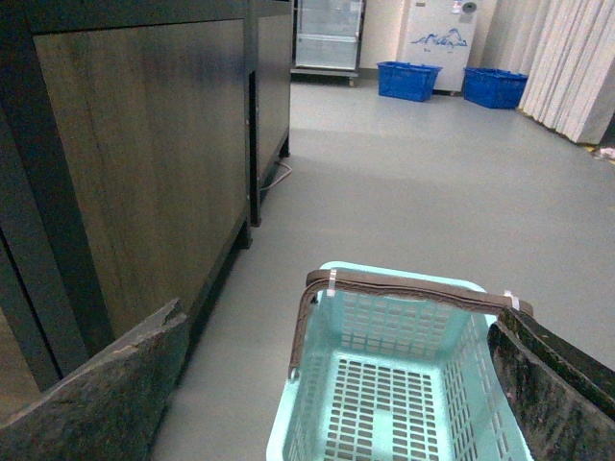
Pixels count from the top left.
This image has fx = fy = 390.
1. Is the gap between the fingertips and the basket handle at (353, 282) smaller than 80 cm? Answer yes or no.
Yes.
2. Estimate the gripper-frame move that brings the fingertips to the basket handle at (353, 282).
Right by 4.8 cm, down by 21.8 cm, forward by 30.4 cm.
